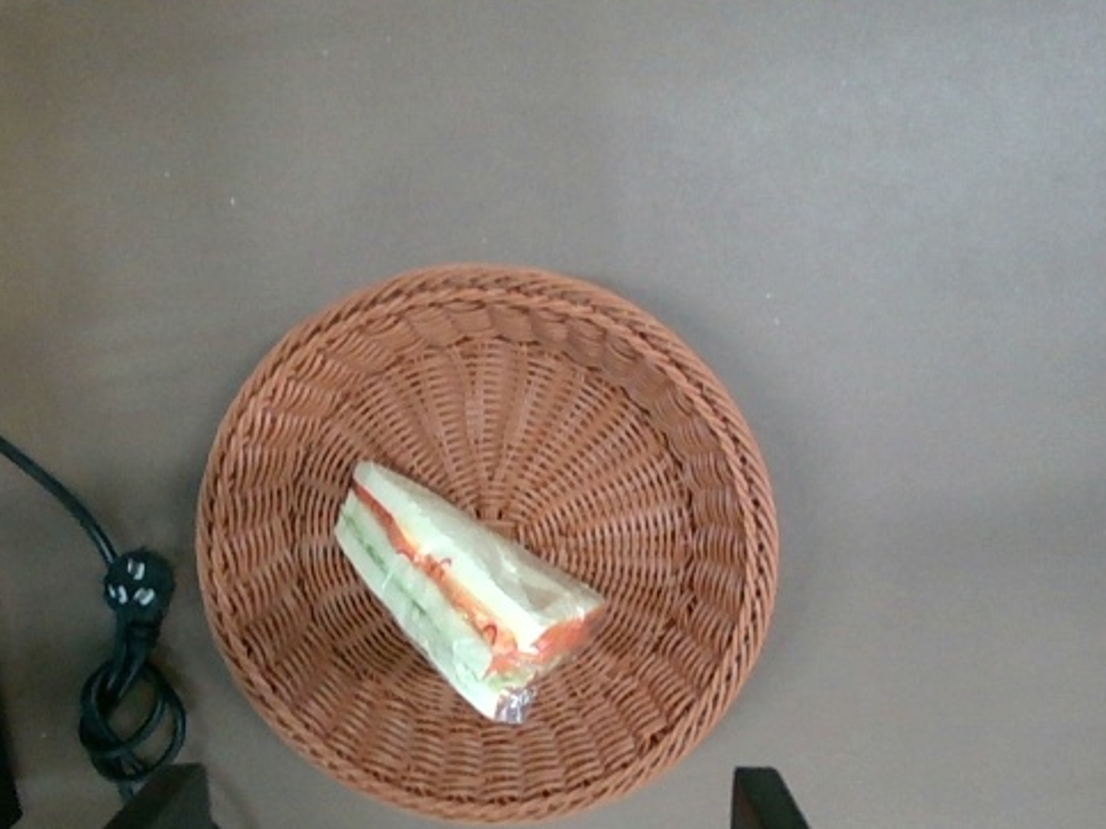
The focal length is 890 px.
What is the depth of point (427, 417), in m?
0.471
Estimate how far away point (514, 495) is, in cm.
47.8
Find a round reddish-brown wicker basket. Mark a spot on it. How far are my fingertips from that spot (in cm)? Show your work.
Where the fingertips would meet: at (478, 777), depth ≈ 16.3 cm
Round reddish-brown wicker basket: at (520, 390), depth ≈ 46.7 cm
Forward = object depth - fingertip depth = 46.7 - 16.3 = 30.4 cm
Right of the fingertips ≈ 0.0 cm
Down from the fingertips ≈ -10.6 cm
Distance = sqrt(forward^2 + right^2 + down^2) = sqrt(30.4^2 + 0.0^2 + (-10.6)^2) = 32.2 cm
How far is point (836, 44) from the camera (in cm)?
44.0
